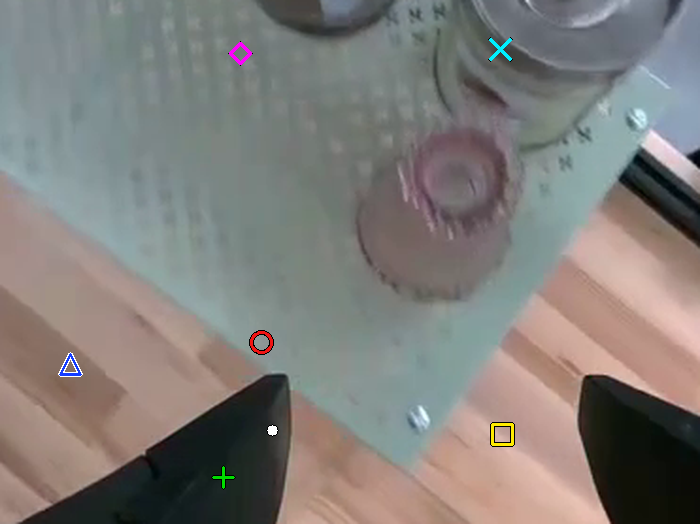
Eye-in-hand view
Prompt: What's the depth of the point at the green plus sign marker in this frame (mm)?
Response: In this image, the depth of the point at the green plus sign marker is roughly 73 millimeters.

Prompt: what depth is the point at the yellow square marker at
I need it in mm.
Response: The depth at the point at the yellow square marker is 405 millimeters.

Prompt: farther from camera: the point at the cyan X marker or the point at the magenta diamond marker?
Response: Between the point at the magenta diamond marker and the point at the cyan X marker, the one that lies farther from the camera is the point at the magenta diamond marker.

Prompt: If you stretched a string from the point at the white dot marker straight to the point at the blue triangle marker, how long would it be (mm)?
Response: The distance of the point at the white dot marker from the point at the blue triangle marker is about 370 millimeters.

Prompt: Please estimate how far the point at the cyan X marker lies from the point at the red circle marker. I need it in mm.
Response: The actual distance between the point at the cyan X marker and the point at the red circle marker is close to 156 millimeters.

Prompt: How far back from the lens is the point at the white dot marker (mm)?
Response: Measured from the camera, the point at the white dot marker is 93 millimeters away.

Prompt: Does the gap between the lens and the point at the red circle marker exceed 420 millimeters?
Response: No

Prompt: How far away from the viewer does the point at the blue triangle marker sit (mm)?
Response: The point at the blue triangle marker lies at roughly 416 millimeters from the camera.

